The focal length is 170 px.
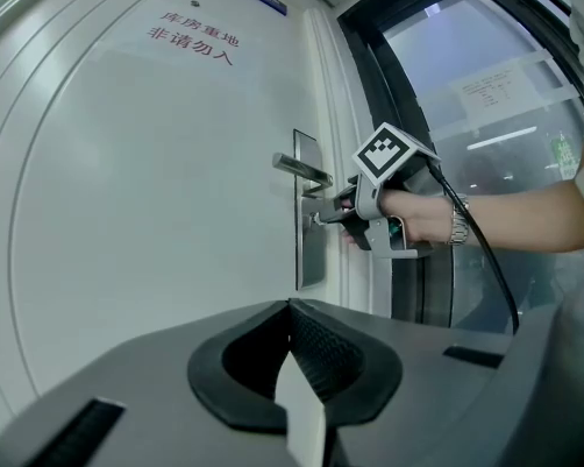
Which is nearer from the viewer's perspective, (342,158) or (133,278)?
(133,278)

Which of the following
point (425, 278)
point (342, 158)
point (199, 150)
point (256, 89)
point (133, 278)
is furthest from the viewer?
point (425, 278)

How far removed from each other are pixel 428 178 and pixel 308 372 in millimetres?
241

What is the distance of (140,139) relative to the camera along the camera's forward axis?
0.167m

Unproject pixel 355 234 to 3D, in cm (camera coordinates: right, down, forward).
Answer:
(10.3, 0.3, 27.8)

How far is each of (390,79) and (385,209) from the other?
2.852ft

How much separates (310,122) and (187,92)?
28.1 cm

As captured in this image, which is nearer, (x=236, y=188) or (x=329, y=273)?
(x=236, y=188)

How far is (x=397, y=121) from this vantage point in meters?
0.571

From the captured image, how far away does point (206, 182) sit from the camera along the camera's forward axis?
0.753ft

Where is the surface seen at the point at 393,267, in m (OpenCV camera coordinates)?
(0.331, 0.115, 0.532)

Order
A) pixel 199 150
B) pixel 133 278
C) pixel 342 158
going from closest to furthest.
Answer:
pixel 133 278
pixel 199 150
pixel 342 158

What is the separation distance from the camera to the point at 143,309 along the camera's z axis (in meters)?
0.170

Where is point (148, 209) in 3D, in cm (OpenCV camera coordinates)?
(-18.0, -2.7, 18.0)

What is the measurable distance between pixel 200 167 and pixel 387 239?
0.878 feet

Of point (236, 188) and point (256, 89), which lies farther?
point (256, 89)

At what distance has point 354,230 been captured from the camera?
0.273m

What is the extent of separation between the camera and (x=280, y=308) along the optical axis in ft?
0.325

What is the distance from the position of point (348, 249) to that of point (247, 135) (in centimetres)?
30.3

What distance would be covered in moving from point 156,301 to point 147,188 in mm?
144

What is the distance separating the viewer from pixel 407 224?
0.192 m

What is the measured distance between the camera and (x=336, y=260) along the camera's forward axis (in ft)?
1.175

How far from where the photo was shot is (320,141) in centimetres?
39.4
